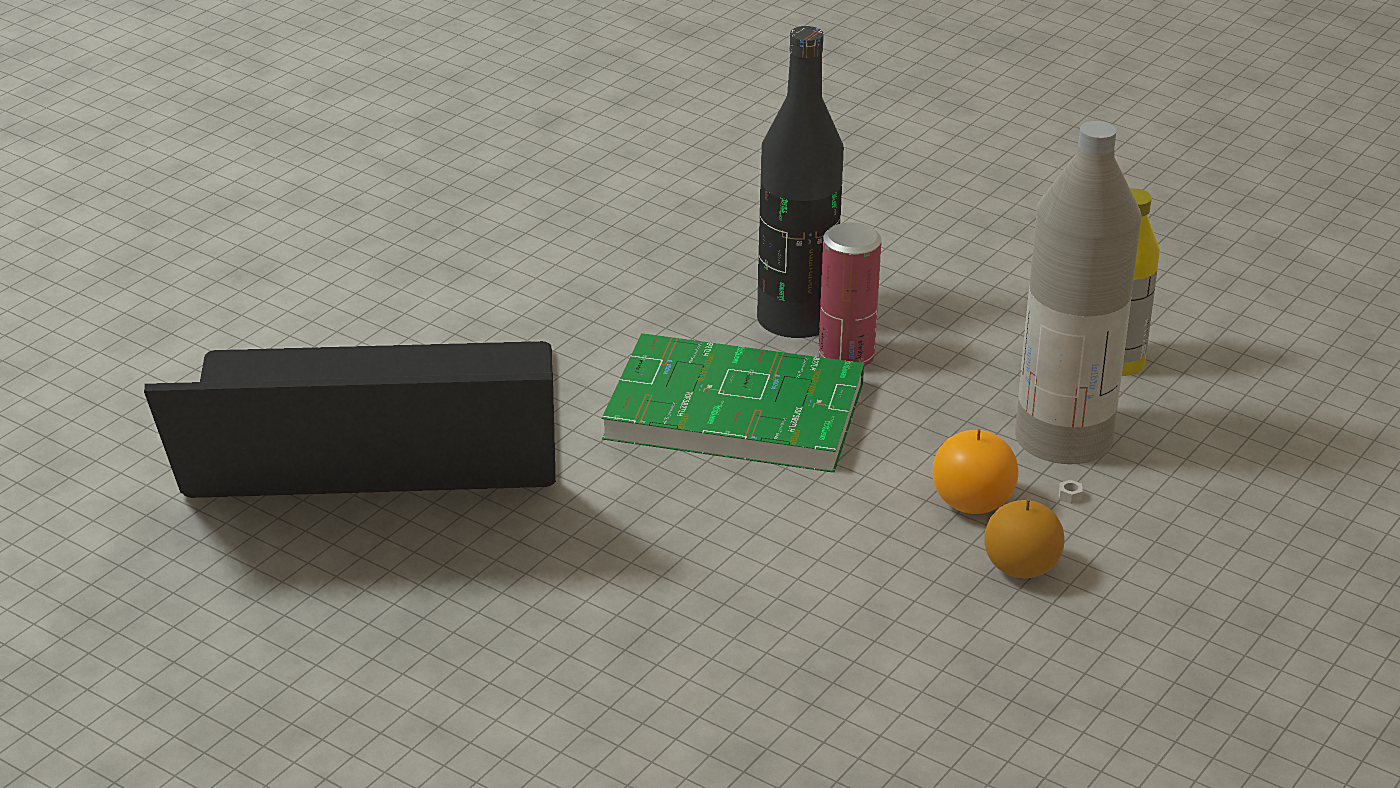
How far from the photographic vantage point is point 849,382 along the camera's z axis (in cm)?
227.5

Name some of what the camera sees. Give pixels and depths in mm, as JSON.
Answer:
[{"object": "laptop", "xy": [361, 420], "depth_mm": 2040}, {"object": "book", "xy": [734, 402], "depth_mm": 2246}]

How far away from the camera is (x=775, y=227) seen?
2.320 meters

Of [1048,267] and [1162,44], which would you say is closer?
[1048,267]

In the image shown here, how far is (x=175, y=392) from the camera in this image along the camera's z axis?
197.7 cm

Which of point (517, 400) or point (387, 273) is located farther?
point (387, 273)

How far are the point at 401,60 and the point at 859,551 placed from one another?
1027mm

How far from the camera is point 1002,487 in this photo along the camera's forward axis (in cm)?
211.5

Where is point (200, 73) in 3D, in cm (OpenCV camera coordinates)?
(-56.5, -36.2, 282.4)

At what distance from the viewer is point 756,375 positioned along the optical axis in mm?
2283

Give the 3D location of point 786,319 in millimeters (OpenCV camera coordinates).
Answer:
(82, -71, 2369)

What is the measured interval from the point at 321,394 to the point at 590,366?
1.301ft

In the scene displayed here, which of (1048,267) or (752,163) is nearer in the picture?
(1048,267)

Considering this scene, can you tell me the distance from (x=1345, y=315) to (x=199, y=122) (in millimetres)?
1231

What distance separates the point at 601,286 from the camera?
8.047 ft

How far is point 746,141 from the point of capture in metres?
2.703

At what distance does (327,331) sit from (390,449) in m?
0.321

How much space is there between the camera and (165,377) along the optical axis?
7.587 feet
